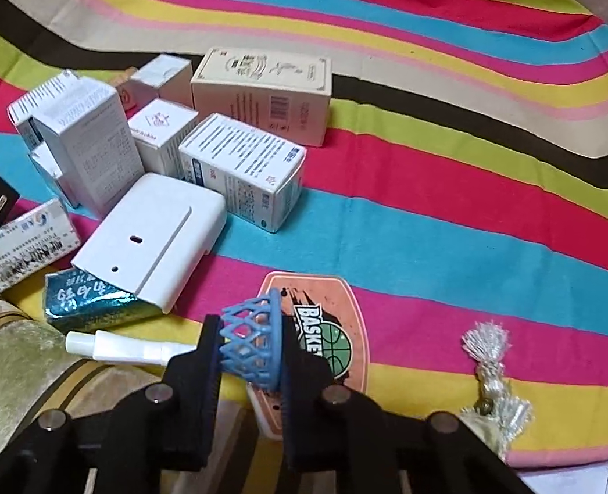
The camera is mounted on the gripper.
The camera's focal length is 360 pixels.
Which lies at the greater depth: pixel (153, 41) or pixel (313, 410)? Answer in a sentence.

Pixel (153, 41) sits farther back.

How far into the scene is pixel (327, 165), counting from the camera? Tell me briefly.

Around 0.246 metres.

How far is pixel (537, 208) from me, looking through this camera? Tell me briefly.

Around 0.254 metres.

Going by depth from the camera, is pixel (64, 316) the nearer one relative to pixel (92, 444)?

Nope.

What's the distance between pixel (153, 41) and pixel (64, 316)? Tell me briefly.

Roughly 0.328 metres.

